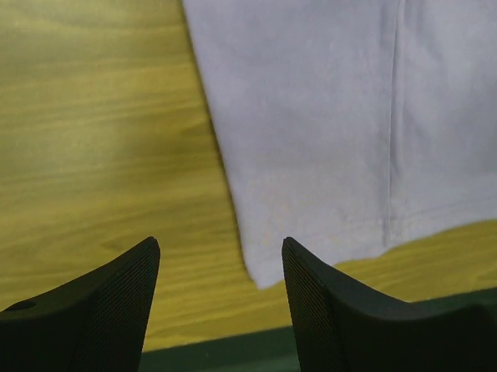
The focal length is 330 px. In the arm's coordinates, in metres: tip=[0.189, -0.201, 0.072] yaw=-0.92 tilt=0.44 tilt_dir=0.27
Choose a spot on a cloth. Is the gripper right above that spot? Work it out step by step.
Cloth: at (352, 108)
Where the gripper would land: (205, 184)
Error right in the image ≈ 0.090 m
Error up in the image ≈ 0.044 m
Image right, in the arm's axes = (cos(yaw), sin(yaw)) = (cos(-0.92), sin(-0.92)) = (0.606, -0.796)
Image up, in the arm's axes = (-sin(yaw), cos(yaw)) = (0.796, 0.606)
Move = error right × image right + error up × image up = 0.090 × (0.606, -0.796) + 0.044 × (0.796, 0.606) = (0.090, -0.045) m
Target = tip + move = (0.189, -0.201) + (0.090, -0.045) = (0.279, -0.246) m
Length of the move = √(0.090² + (-0.045)²) = 0.101 m
Lined up (within 0.02 m)? 0.101 ≥ 0.02, so no
